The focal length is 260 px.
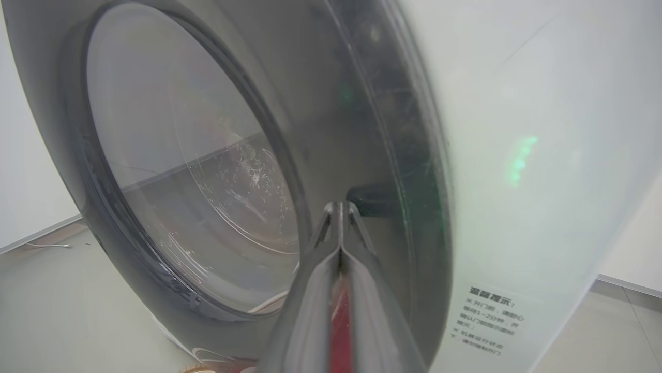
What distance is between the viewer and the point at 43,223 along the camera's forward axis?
0.766 meters

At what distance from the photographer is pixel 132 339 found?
1.736 ft

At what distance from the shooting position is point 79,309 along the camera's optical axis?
1.906 feet

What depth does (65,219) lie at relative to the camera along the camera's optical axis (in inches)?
32.29

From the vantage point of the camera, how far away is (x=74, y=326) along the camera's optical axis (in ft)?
1.771

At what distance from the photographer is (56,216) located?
0.791m

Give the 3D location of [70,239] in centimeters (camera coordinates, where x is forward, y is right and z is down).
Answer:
(77.9, -82.5, 16.9)

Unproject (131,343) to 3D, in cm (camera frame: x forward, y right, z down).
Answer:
(52.3, -42.1, 33.4)

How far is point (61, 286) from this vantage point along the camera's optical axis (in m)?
0.629

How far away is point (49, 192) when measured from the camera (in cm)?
74.7

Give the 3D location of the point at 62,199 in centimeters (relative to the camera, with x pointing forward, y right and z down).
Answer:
(78.7, -86.0, 4.2)

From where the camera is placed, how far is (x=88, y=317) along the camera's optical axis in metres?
0.562

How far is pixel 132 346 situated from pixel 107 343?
58 mm
